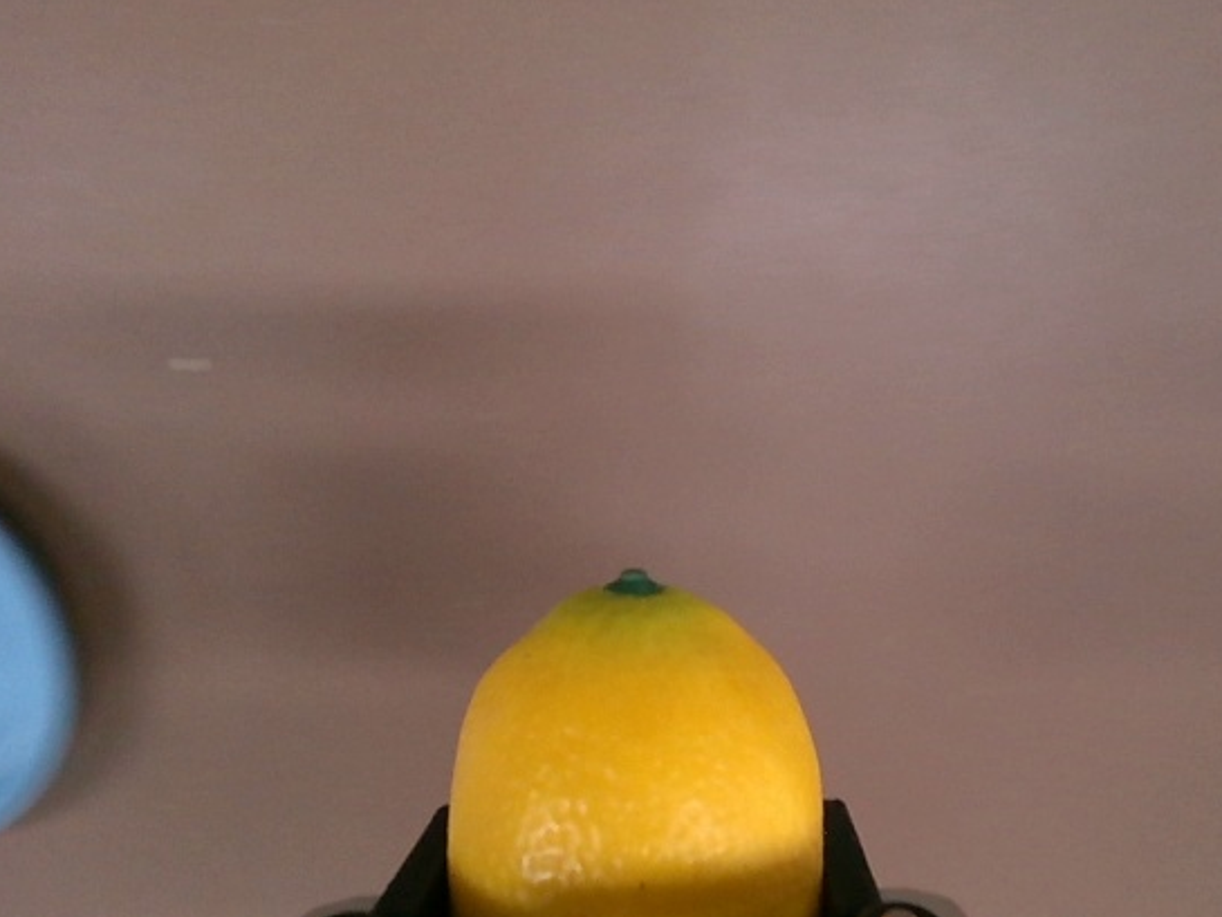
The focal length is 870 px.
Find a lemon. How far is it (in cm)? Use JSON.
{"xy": [635, 799], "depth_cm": 11.3}
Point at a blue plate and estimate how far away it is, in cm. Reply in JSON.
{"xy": [28, 678], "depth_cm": 34.5}
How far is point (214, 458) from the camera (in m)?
0.34
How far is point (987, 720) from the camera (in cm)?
39.8
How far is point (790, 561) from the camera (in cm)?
37.0
